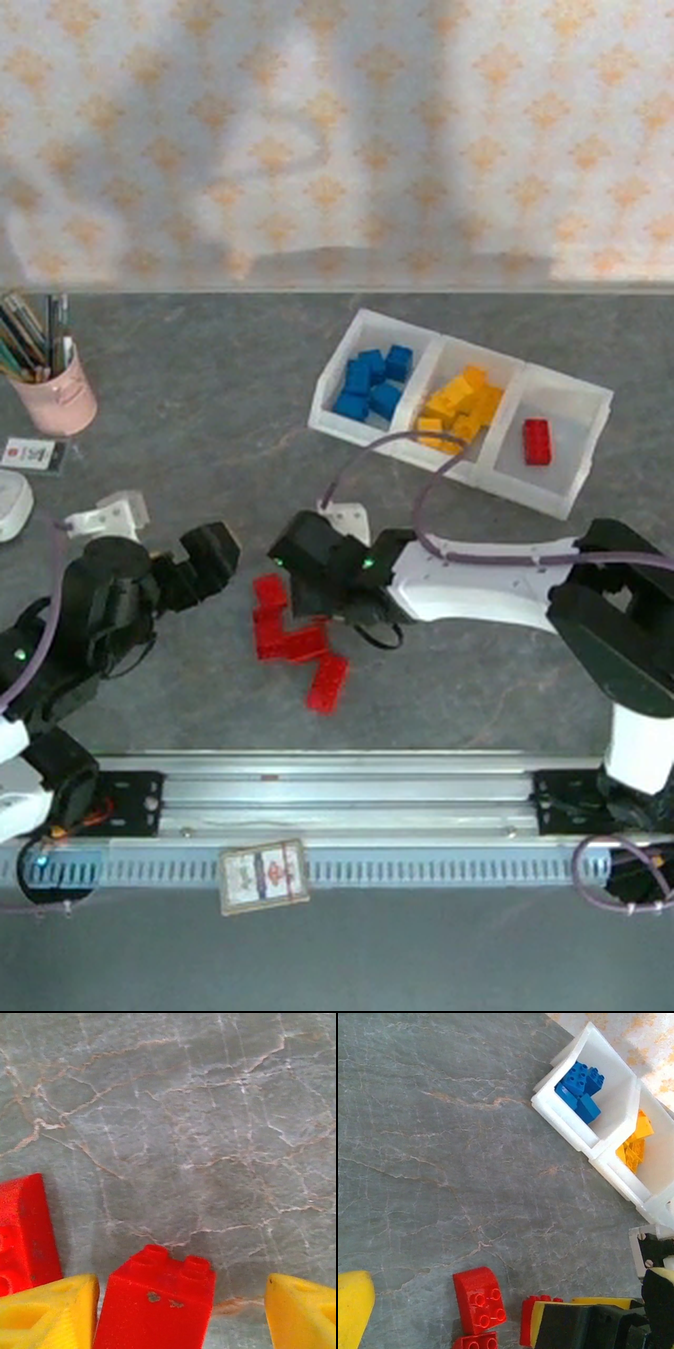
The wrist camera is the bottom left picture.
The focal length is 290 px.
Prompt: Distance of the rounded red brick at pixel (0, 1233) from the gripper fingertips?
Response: ~6.6 cm.

